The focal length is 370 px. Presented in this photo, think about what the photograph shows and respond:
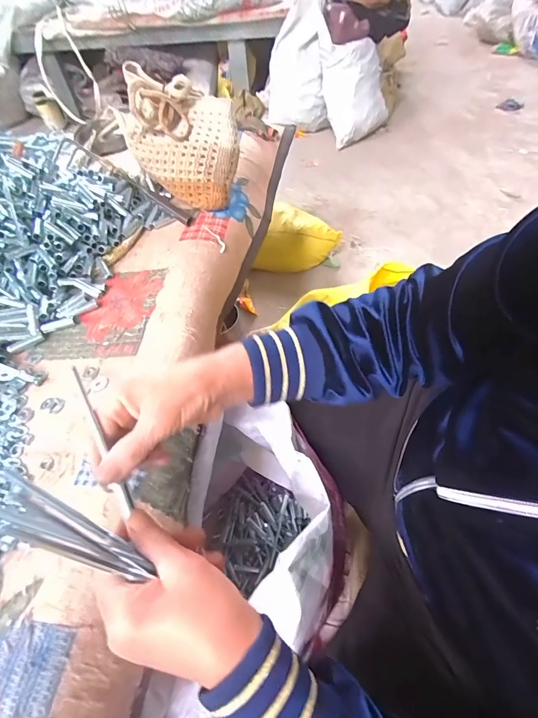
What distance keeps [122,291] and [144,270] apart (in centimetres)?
4.6

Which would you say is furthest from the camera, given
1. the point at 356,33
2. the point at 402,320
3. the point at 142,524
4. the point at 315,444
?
the point at 356,33

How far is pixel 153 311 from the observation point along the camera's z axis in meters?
0.485

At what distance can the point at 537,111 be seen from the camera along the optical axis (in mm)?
2092

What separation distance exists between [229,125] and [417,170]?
1.481 metres

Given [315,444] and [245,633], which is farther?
[315,444]

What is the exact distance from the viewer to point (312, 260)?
1.313 metres

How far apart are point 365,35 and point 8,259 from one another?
6.859 feet

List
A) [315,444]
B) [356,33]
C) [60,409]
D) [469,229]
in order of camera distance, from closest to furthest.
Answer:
[60,409] < [315,444] < [469,229] < [356,33]

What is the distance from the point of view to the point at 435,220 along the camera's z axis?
148.8cm

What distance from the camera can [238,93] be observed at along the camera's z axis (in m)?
2.130

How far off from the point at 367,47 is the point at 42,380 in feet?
7.003

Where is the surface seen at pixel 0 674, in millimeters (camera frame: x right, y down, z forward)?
(-191, 225, 262)

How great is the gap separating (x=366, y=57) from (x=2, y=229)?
2.000 meters

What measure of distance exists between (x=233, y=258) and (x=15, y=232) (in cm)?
31.0

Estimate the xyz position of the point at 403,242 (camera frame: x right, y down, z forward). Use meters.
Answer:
(0.529, -0.456, 1.444)

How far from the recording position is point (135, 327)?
1.557 feet

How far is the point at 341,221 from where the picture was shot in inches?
61.36

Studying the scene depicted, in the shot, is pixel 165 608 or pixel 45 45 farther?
pixel 45 45

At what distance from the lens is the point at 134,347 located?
454 millimetres

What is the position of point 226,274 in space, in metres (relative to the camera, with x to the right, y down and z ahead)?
(-0.065, -0.132, 0.569)

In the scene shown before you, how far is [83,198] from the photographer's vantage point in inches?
22.64

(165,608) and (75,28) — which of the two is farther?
(75,28)
